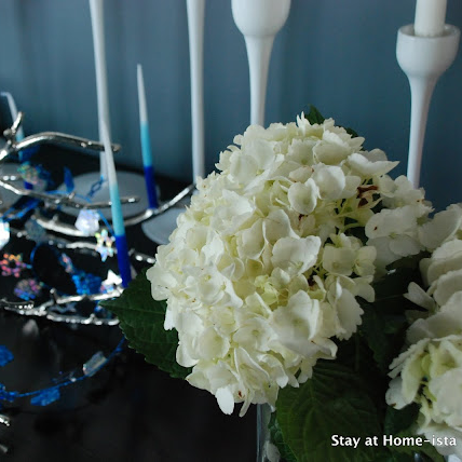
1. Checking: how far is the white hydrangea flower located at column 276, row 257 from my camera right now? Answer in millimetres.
Roughly 637 millimetres
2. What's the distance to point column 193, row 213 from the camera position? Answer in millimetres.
Roughly 685 millimetres
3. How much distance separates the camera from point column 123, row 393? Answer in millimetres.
Roughly 983 millimetres
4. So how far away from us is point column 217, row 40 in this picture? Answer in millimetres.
Roughly 1220 millimetres
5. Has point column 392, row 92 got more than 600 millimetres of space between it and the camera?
Yes
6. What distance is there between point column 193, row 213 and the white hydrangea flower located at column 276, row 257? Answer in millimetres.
Roughly 67 millimetres
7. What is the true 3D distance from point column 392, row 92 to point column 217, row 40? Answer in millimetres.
Roughly 192 millimetres
